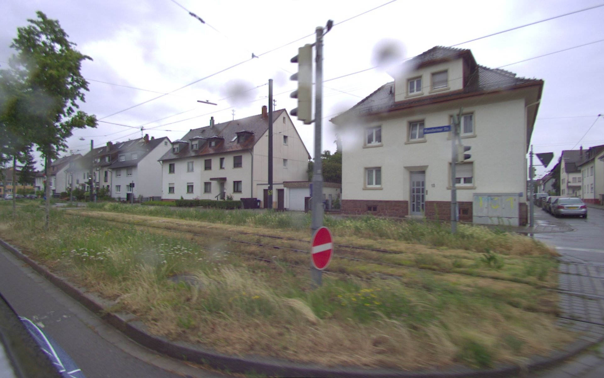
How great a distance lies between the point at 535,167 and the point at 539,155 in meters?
0.59

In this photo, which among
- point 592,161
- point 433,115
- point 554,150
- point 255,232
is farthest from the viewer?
point 592,161

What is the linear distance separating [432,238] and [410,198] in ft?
34.4

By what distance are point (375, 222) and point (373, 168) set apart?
10328 mm

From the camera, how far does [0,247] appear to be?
8333mm

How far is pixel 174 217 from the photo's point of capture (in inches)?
779

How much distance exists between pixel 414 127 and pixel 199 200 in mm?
24624

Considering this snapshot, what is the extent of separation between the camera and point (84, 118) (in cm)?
1094

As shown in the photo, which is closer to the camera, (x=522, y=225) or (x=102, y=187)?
(x=522, y=225)

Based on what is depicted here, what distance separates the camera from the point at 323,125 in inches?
179

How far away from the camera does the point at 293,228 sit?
44.0 ft

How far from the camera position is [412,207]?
784 inches

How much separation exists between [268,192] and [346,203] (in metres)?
12.3

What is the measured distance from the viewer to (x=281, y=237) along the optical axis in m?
11.1

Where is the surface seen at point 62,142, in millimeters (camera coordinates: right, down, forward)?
(-7407, -1390, 9879)

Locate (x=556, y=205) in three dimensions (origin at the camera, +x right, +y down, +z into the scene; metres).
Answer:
(18.91, 1.24, 22.85)

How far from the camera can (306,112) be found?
182 inches

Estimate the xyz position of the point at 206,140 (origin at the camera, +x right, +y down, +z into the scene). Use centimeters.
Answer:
(-1222, -626, 4223)

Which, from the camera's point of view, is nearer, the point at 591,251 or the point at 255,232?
the point at 591,251

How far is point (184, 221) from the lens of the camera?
56.8 ft

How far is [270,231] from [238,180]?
23713 millimetres

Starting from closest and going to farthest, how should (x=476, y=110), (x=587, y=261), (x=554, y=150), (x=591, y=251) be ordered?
(x=587, y=261)
(x=591, y=251)
(x=554, y=150)
(x=476, y=110)

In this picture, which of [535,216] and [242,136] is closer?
[535,216]
